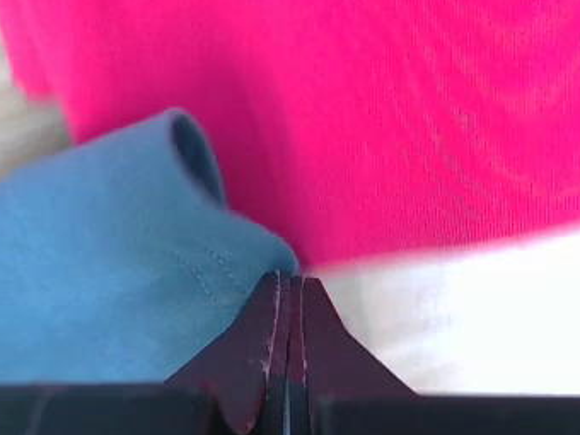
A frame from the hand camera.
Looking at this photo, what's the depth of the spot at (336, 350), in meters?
0.097 meters
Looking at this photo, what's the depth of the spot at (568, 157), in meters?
0.124 meters
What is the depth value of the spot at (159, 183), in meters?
0.154 meters
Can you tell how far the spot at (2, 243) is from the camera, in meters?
0.173 meters
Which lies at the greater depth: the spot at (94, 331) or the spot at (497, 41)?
the spot at (94, 331)
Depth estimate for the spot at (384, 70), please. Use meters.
0.130 meters
